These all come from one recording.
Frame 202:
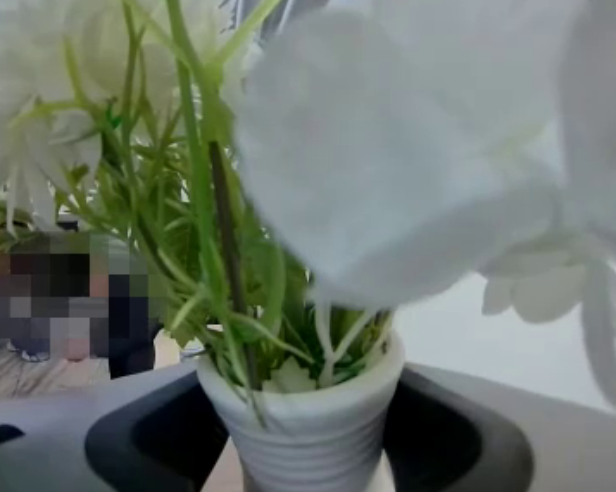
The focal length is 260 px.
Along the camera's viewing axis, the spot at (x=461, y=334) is 0.946 metres out.
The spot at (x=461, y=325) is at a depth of 0.946 metres.
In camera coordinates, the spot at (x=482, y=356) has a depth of 0.846 metres.
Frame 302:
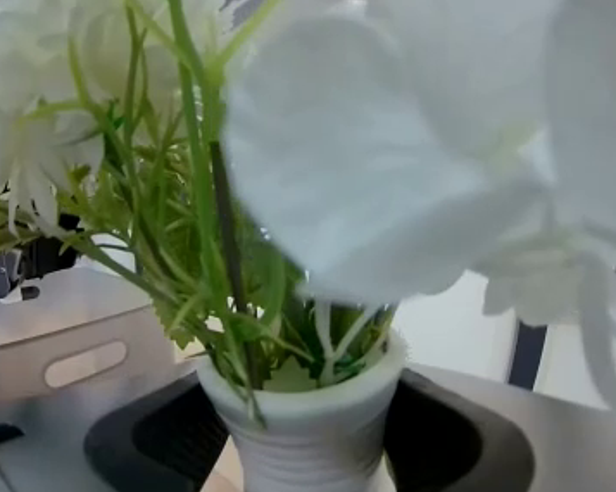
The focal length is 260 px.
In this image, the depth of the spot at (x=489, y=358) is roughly 0.677 metres.
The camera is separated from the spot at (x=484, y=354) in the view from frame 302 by 0.688 metres.
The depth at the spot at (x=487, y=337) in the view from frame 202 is 0.828 metres.
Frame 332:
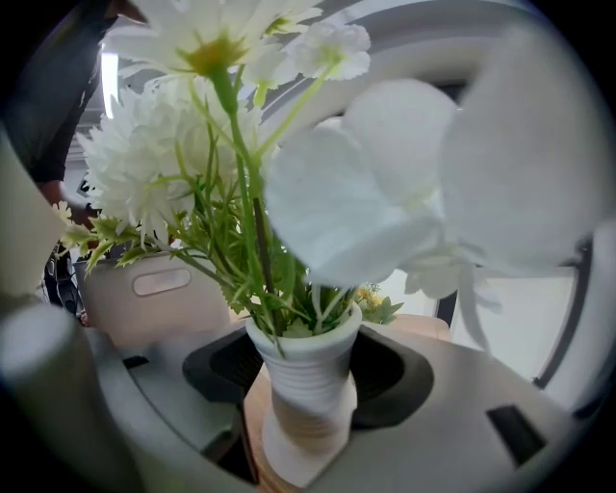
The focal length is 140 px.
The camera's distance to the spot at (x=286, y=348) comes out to 0.052 metres.
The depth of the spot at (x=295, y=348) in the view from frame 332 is 0.052 metres.
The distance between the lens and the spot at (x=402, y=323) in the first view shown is 1.308 metres.
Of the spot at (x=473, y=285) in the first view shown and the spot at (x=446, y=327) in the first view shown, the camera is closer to the spot at (x=473, y=285) in the first view shown.
